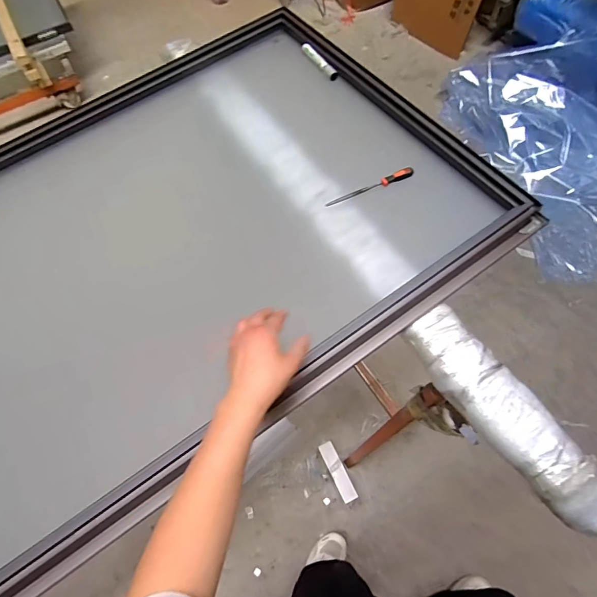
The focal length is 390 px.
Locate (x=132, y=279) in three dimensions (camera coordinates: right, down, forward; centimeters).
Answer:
(-49.7, -5.8, 116.4)

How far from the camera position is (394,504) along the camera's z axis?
1.266 m

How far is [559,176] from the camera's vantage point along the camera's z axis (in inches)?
64.68

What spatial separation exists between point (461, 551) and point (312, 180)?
119.5 cm

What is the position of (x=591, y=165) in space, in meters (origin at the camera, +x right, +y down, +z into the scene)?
(1.186, -0.539, 1.590)

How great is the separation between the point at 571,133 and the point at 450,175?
133.4 cm

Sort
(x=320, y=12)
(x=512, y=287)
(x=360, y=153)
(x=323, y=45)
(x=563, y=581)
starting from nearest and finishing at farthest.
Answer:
(x=360, y=153) → (x=323, y=45) → (x=563, y=581) → (x=512, y=287) → (x=320, y=12)

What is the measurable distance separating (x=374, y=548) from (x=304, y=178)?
114.3 centimetres

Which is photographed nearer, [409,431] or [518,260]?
[409,431]

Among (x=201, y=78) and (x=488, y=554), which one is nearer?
(x=201, y=78)

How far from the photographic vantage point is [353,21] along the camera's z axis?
7.375 feet

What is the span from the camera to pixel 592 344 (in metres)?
1.455

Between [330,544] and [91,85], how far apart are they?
8.765ft

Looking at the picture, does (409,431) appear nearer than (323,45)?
No

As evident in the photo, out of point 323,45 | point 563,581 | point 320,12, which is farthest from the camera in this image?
point 320,12

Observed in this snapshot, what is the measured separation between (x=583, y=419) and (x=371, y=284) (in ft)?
3.920

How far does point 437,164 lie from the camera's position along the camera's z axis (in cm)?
70.1

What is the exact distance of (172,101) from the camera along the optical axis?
0.912 m

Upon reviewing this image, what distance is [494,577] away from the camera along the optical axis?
1.161 metres

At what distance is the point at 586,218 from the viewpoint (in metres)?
1.606

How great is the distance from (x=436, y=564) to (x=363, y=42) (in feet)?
7.935

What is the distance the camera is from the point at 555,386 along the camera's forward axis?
1.410 meters

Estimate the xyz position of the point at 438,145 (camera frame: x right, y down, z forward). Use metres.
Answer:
(0.253, -0.276, 0.706)
